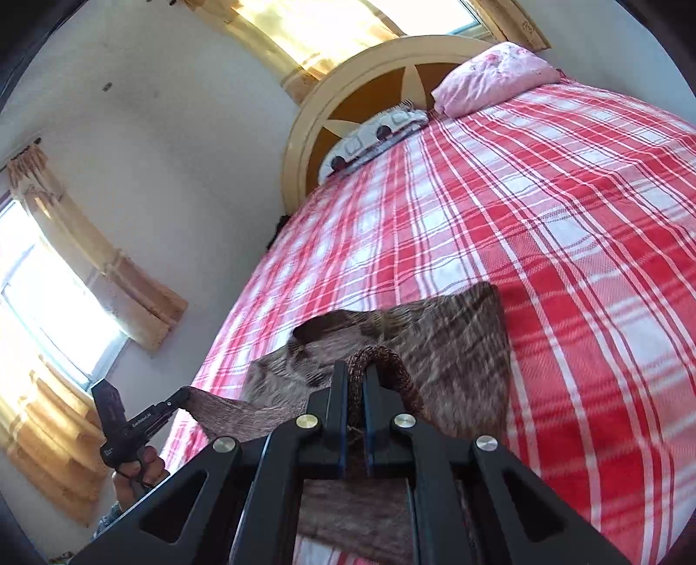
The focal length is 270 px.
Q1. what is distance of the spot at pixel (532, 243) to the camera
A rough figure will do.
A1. approximately 25 cm

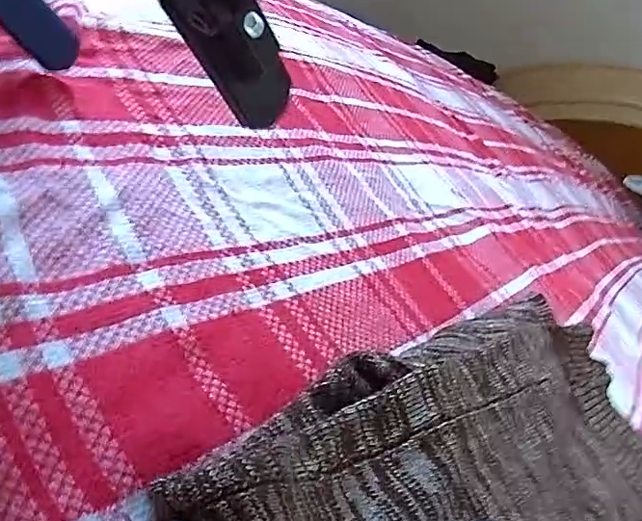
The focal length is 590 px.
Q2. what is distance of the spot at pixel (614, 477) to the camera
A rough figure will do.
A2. approximately 22 cm

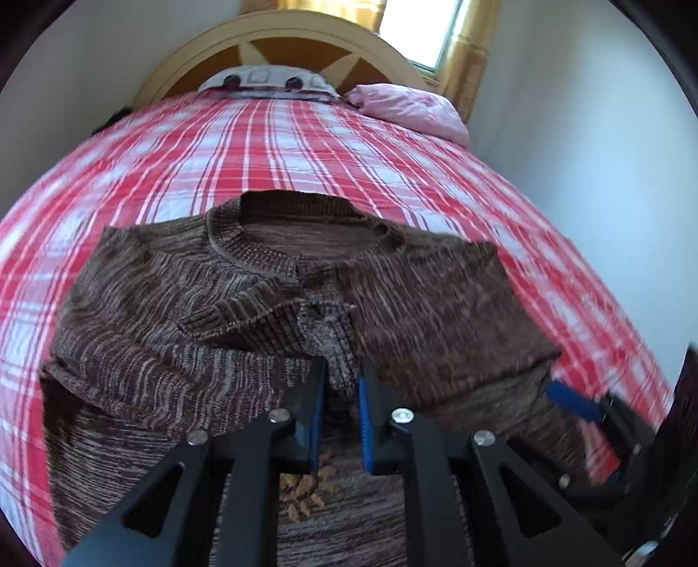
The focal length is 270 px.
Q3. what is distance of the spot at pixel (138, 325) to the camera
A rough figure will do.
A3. approximately 14 cm

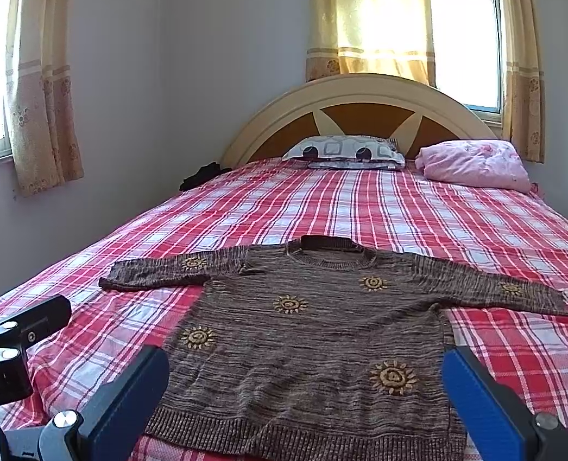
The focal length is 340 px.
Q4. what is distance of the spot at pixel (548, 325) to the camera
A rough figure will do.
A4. approximately 39 cm

